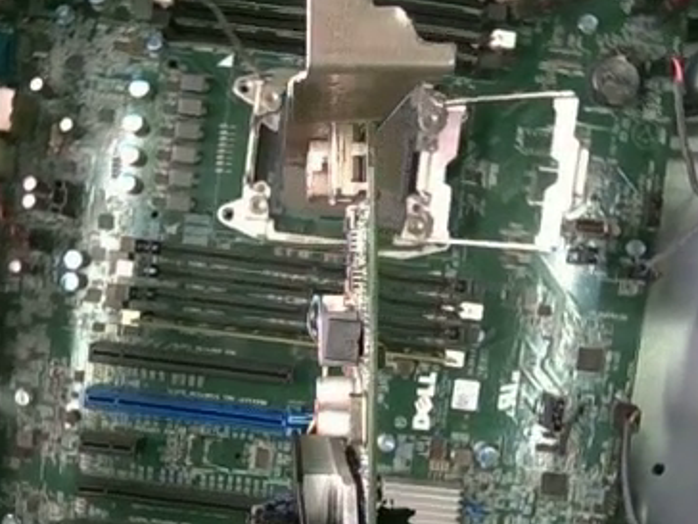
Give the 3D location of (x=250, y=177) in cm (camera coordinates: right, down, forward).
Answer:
(-4.3, -3.7, 33.1)

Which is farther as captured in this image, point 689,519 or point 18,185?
point 689,519

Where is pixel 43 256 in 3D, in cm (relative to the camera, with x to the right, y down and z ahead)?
(-13.6, -0.3, 32.7)

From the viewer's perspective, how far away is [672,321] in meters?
0.363

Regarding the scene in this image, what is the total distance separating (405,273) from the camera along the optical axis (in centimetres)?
33.6

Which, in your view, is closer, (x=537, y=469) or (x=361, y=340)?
(x=361, y=340)

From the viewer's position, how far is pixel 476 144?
13.48 inches

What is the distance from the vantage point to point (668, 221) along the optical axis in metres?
0.351

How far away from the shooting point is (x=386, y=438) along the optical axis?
0.336 meters

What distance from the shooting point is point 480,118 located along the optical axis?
34.3 centimetres

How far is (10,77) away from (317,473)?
0.259 meters

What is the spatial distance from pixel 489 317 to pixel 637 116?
0.110 m

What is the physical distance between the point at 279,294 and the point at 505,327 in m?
0.102

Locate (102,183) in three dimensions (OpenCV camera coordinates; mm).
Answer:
(-109, -35, 330)

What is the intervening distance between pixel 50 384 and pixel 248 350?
91 millimetres

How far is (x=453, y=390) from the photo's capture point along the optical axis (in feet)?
1.116

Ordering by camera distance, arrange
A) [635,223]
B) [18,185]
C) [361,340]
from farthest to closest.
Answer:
[635,223], [18,185], [361,340]

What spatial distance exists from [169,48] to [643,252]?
0.749 feet

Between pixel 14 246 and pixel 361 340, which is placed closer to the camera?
pixel 361 340

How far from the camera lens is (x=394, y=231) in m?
0.336

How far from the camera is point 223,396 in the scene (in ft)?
1.089

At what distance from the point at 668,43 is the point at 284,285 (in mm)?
200

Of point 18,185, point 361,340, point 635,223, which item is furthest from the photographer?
point 635,223
